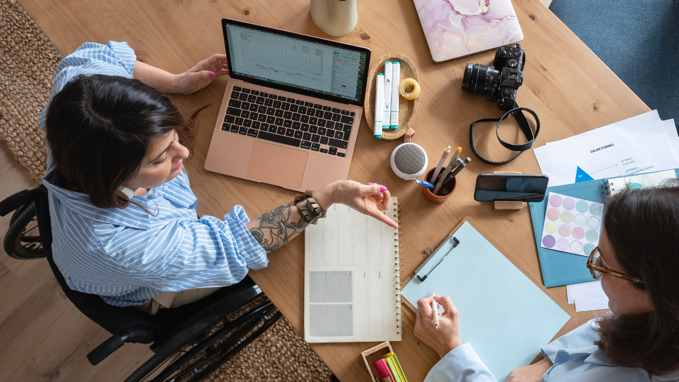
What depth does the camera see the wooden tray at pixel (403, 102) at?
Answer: Depth: 107.7 cm.
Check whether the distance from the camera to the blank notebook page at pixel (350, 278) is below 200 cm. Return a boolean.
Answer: true
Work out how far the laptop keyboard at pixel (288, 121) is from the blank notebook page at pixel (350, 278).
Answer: Approximately 36.2 cm.
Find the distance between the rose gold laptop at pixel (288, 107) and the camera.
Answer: It's roughly 106.0 cm from the lens.
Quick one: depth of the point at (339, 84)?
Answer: I'd estimate 101.2 cm.
